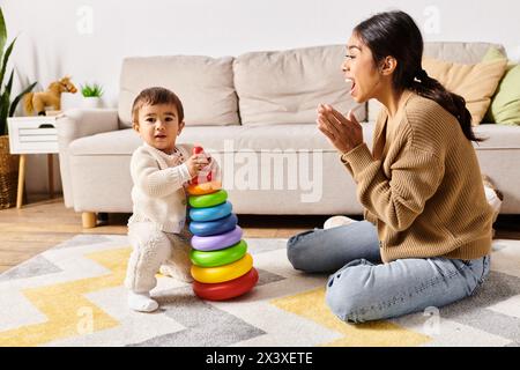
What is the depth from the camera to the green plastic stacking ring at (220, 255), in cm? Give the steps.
Edges: (191, 261), (247, 249)
Real span parallel to the image plane: about 15.5 cm
Span in the image = sqrt((247 - 191)^2 + (261 - 249)^2) = 57 px
Focal length: about 530 px
Distance from the camera = focal length * real span / span in the image = 530 * 15.5 / 57 = 144.1 cm
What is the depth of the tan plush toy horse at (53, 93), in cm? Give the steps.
Edges: (24, 110), (76, 86)
Real span parallel to the image plane: about 33.2 cm
Span in the image = sqrt((76 - 24)^2 + (110 - 86)^2) = 57 px
Distance from the camera = focal length * real span / span in the image = 530 * 33.2 / 57 = 308.7 cm
